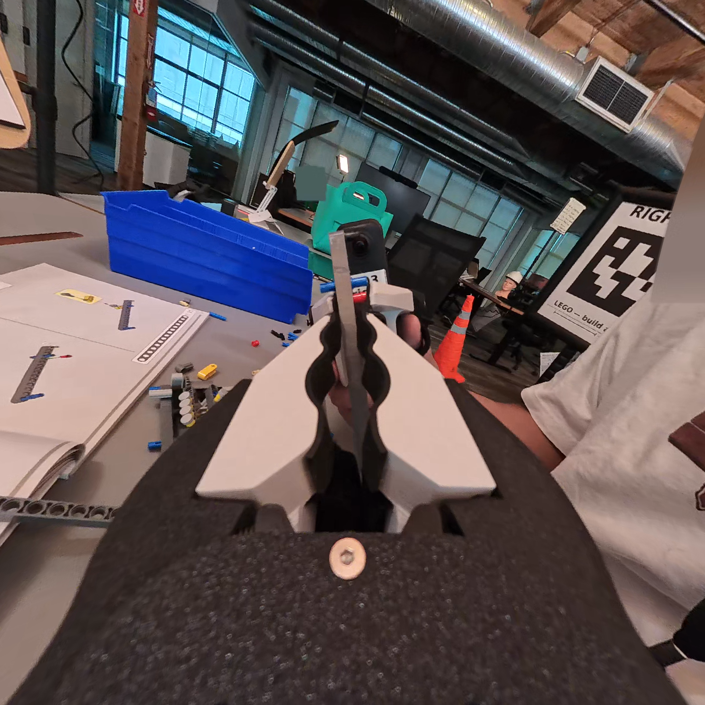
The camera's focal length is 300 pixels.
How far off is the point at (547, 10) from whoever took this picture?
~275.6 cm.

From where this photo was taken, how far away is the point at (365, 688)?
~3.8 cm.

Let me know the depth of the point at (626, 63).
~314.9 cm.

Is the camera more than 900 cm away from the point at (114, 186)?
No.

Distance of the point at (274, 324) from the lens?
~48.7 cm.

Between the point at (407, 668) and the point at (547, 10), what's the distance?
~458.8 cm.

